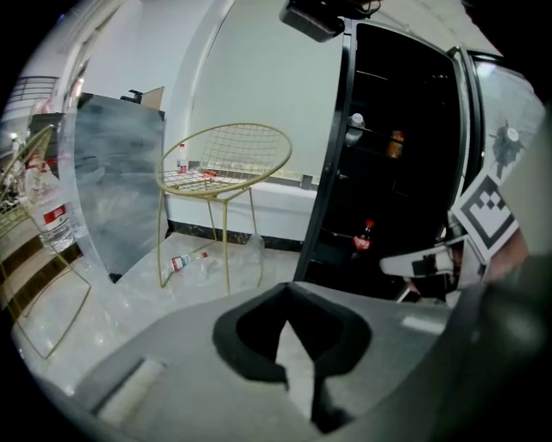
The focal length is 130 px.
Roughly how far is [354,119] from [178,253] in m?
0.992

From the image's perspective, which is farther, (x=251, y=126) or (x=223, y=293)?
(x=251, y=126)

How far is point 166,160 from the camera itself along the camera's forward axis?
0.594 metres

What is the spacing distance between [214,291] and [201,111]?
109.4cm

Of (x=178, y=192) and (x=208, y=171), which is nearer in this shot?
(x=178, y=192)

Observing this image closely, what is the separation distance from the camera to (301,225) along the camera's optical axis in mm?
782

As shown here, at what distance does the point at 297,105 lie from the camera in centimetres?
66.7

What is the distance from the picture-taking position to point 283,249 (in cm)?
84.8

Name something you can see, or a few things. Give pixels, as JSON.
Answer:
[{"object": "gold wire chair", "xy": [226, 168]}]

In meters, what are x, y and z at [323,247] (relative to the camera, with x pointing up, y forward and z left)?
(-0.101, 0.481, -0.159)

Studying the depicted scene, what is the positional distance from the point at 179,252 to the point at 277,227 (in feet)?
1.986

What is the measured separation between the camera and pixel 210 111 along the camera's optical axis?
65.7 cm

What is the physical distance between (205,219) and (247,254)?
360 mm

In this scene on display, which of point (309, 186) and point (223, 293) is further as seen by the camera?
point (309, 186)

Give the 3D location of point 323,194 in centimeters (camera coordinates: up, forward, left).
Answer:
(6.3, 29.7, -9.8)

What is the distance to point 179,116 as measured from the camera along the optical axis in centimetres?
57.1

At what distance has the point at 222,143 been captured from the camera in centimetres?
75.2

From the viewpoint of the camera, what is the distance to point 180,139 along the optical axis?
658 mm
